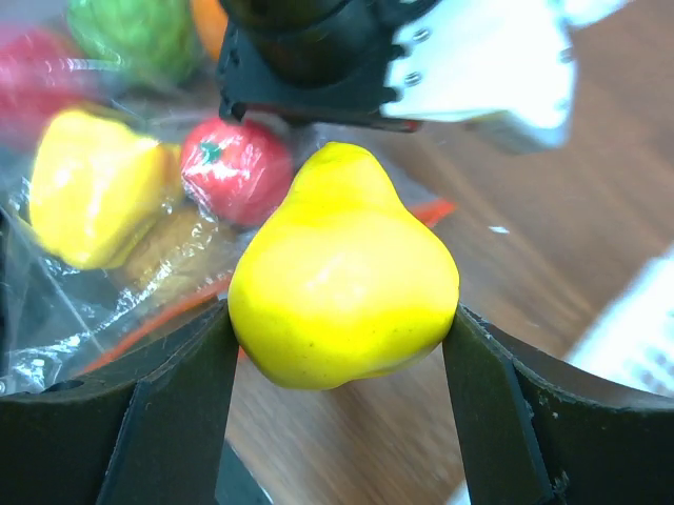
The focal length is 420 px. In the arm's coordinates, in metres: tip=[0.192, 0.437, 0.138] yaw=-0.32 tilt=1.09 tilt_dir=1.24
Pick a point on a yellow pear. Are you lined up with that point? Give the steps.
Yellow pear: pixel (342, 264)
Spot straight below the gripper: (341, 308)
Error right in the picture ≈ 0.001 m
Error up in the picture ≈ 0.008 m
Picture right, in the arm's axes = (cos(yaw), sin(yaw)) = (cos(-0.32), sin(-0.32)) = (0.949, -0.315)
Picture up, in the arm's axes = (-sin(yaw), cos(yaw)) = (0.315, 0.949)
Move = error right · picture right + error up · picture up = 0.001 · (0.949, -0.315) + 0.008 · (0.315, 0.949) = (0.003, 0.007) m
Goal = tip + move = (0.192, 0.437) + (0.003, 0.007) = (0.195, 0.444) m
Distance to move = √(0.003² + 0.007²) = 0.008 m
Lined up (within 0.02 m)? 0.008 < 0.02, so yes
